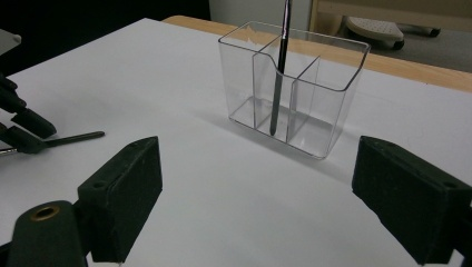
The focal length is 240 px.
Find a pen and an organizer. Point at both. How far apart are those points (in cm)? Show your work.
Pen: pixel (285, 25), depth ≈ 23.8 cm
Organizer: pixel (325, 59), depth ≈ 24.0 cm
Gap in the image plane ≈ 5.2 cm
Depth gap = 24.0 - 23.8 = 0.2 cm
Total distance = √(gap in the image plane² + depth gap²) = √(5.2² + 0.2²) = 5.2 cm
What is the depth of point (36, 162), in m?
0.276
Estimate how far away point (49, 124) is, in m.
0.295
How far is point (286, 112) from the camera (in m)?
0.237
